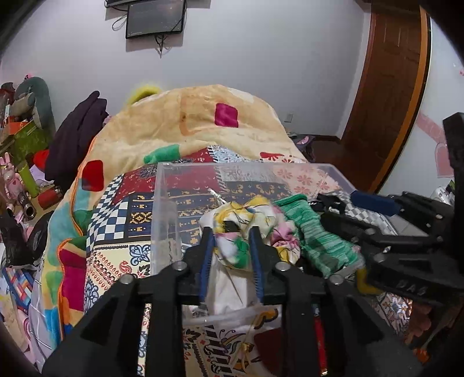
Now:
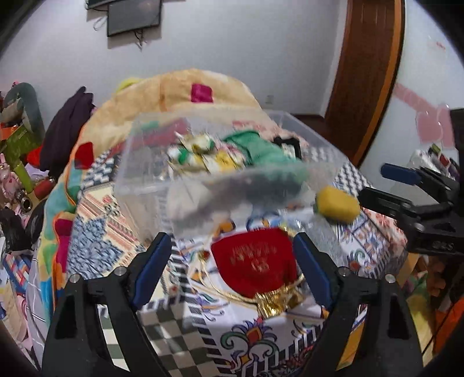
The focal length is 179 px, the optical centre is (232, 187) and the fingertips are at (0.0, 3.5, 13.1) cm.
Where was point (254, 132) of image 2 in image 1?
[304, 198]
